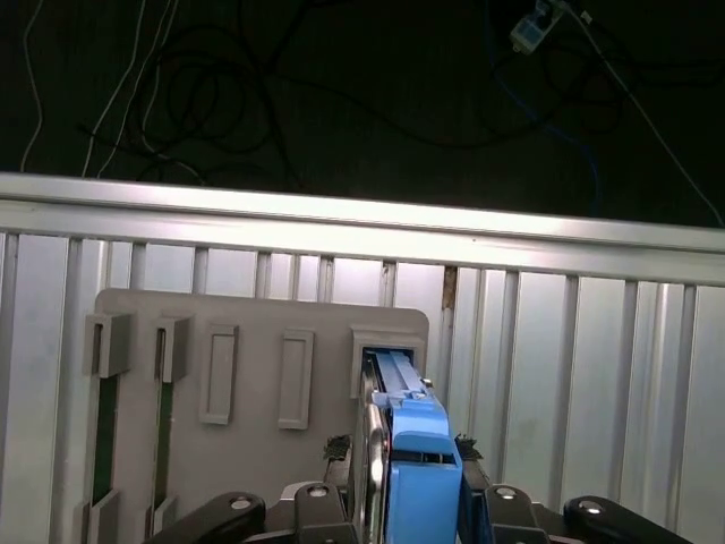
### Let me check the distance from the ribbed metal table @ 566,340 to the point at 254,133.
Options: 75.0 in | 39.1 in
39.1 in

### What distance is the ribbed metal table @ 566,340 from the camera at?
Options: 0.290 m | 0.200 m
0.290 m

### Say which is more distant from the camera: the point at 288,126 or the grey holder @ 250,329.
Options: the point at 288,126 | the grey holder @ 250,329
the point at 288,126

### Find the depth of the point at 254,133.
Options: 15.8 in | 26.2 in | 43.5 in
43.5 in

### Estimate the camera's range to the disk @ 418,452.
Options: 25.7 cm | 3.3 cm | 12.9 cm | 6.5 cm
12.9 cm

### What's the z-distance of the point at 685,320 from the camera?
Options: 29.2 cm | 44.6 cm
29.2 cm

